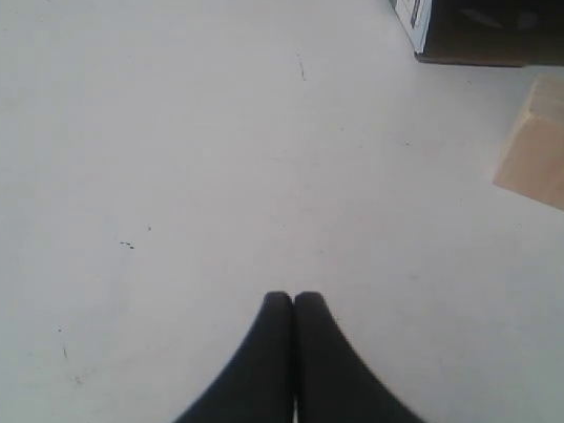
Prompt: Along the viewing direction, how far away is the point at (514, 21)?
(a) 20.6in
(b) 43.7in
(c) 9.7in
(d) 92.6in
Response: a

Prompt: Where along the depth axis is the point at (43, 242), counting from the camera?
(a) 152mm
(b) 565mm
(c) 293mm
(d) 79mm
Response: c

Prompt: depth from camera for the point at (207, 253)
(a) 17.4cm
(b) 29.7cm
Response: b

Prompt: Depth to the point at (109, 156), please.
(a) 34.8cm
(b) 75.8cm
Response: a

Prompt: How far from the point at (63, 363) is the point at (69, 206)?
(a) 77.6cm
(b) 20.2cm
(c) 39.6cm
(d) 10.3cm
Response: d

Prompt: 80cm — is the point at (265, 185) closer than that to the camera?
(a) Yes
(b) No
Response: a

